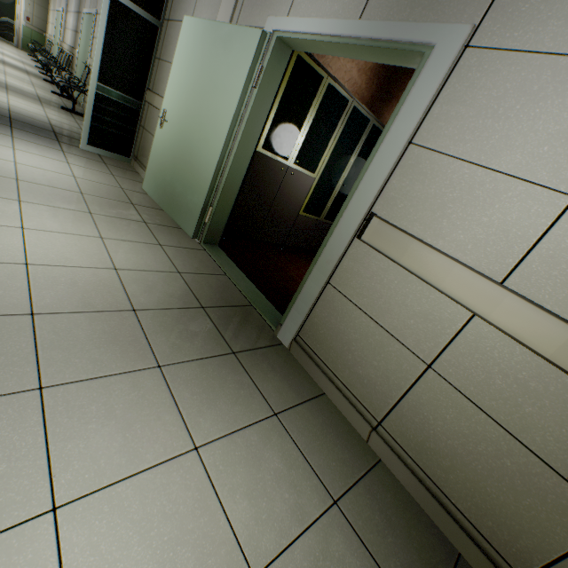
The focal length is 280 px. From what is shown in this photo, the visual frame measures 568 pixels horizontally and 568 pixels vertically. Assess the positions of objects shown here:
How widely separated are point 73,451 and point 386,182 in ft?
6.59

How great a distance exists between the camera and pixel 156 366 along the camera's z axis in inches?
61.3

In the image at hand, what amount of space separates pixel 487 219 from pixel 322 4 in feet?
6.67

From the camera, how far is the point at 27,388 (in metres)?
1.19

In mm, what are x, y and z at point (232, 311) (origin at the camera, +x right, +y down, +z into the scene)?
(-428, 231, 2344)

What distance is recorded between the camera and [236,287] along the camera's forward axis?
9.01 ft

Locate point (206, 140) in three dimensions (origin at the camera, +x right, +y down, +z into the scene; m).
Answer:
(-0.81, -1.50, 2.97)

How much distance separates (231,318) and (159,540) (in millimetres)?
1432

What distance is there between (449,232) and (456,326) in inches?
19.3

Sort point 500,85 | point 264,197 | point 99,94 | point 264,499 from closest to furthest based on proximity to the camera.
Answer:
point 264,499, point 500,85, point 264,197, point 99,94

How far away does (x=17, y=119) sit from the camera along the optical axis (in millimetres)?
4207

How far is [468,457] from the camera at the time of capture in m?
1.41

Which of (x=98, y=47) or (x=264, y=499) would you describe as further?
(x=98, y=47)

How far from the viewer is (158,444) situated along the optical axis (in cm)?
122

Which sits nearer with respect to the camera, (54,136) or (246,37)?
(246,37)

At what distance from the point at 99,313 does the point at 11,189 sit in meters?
1.78

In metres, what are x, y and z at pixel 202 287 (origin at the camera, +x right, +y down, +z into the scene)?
(-0.71, 0.03, 2.47)

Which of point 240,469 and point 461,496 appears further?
point 461,496

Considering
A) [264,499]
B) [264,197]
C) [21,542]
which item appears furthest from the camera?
[264,197]

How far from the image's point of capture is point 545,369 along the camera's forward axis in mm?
1224

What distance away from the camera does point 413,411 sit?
1.60 metres

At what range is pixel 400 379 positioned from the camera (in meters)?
1.65

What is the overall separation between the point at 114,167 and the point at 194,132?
198 cm
